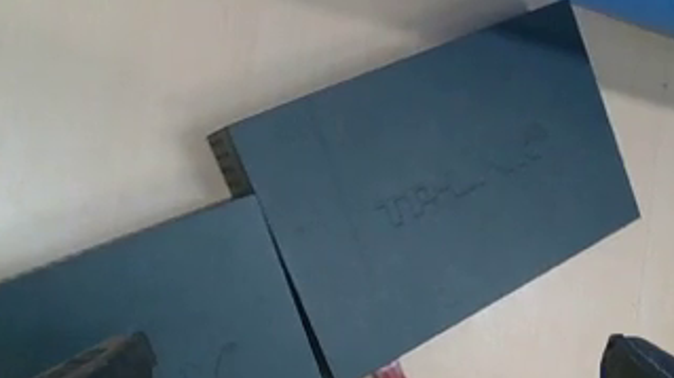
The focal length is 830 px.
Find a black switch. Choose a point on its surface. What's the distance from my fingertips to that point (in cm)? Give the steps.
Where the fingertips would meet: pixel (376, 351), depth ≈ 14.9 cm
Black switch: pixel (436, 195), depth ≈ 30.9 cm
Forward = object depth − fingertip depth = 30.9 − 14.9 = 16.0 cm
Right of the fingertips ≈ 1.6 cm
Down from the fingertips ≈ -4.1 cm
Distance = √(forward² + right² + down²) = √(16.0² + 1.6² + (-4.1)²) = 16.6 cm
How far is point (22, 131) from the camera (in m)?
0.26
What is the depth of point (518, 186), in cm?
32.7
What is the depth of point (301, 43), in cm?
30.8
